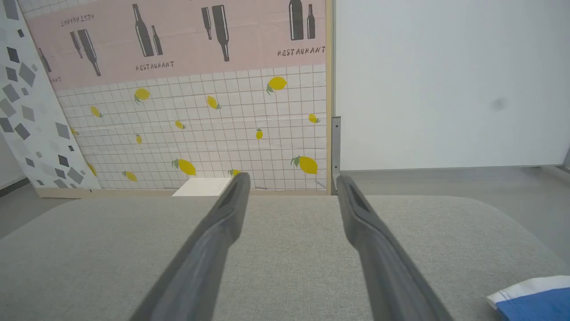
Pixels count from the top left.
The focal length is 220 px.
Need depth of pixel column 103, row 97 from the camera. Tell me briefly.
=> 37.3 in from the camera.
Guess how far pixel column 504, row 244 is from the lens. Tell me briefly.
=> The camera is 13.1 in from pixel column 504, row 244.
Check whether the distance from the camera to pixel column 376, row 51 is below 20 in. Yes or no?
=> No
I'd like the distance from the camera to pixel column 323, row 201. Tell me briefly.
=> About 18.4 in from the camera.
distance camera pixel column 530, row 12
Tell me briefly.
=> Maybe 30.6 in.
